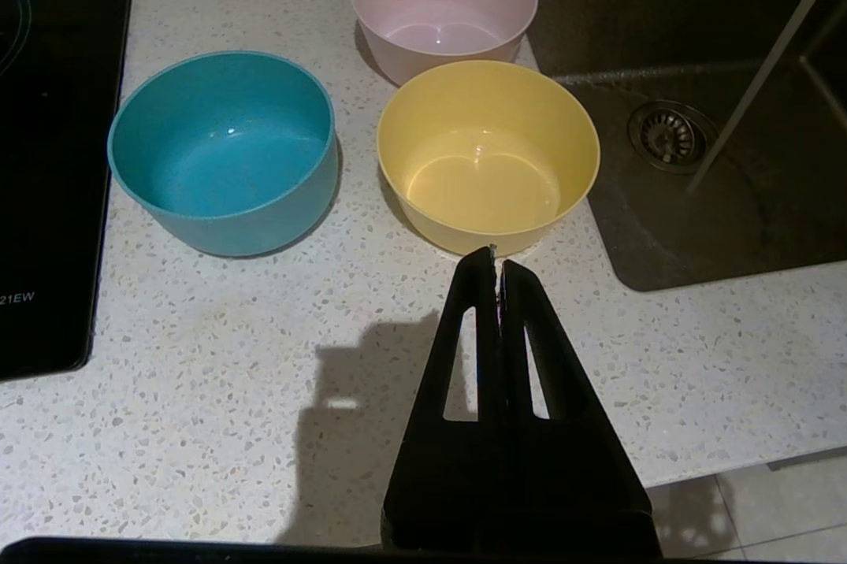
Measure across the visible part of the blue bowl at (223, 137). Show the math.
True size ≈ 12.2 cm
Edge pixels: (223, 52), (223, 257)
Size in pixels = 257 − 52 = 205 px
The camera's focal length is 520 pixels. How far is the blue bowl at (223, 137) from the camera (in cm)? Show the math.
Depth = focal length × true size ÷ size in pixels = 520 × 12.2 ÷ 205 = 30.9 cm
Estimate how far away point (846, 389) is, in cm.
28.4
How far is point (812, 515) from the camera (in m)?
0.962
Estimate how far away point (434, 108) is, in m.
0.328
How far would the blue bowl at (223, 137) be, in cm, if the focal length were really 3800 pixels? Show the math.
Depth = focal length × true size ÷ size in pixels = 3800 × 12.2 ÷ 205 = 226.1 cm
